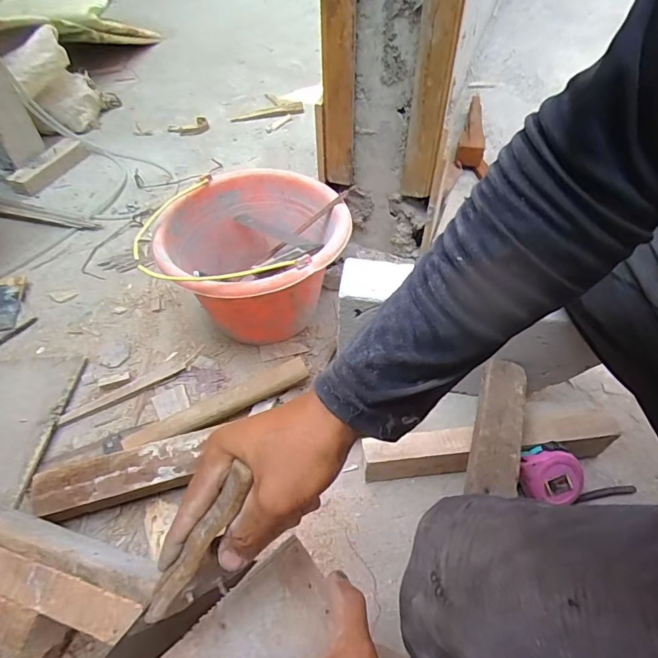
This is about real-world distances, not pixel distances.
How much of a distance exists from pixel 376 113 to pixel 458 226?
0.512 m

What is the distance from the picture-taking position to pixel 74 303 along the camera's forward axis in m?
0.864

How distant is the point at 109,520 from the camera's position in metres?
0.611

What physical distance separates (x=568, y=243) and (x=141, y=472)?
1.841 feet

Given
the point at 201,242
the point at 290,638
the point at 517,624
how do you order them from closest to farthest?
the point at 517,624 → the point at 290,638 → the point at 201,242

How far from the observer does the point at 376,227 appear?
89.3 cm

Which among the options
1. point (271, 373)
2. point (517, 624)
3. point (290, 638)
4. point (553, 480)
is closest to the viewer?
point (517, 624)

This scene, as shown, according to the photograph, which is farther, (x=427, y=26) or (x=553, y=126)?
(x=427, y=26)

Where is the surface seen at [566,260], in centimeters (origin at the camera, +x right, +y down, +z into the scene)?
(13.7, -4.0, 26.5)

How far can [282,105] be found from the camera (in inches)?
53.57

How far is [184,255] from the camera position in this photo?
2.523 feet

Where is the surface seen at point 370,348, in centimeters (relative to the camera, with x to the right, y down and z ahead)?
(2.6, 1.3, 29.1)

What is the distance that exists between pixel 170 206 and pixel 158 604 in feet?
1.851

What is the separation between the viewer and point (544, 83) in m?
1.379

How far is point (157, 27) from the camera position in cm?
193.9

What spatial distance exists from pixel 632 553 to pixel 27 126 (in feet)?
4.677

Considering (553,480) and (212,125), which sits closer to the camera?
(553,480)

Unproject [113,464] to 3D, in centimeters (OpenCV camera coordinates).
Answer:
(-28.3, 17.7, 60.3)

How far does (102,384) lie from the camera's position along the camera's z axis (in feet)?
2.428

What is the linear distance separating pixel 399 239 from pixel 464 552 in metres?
0.701

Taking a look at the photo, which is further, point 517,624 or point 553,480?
point 553,480

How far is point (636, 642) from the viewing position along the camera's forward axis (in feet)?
0.739

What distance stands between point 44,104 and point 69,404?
99.4 cm
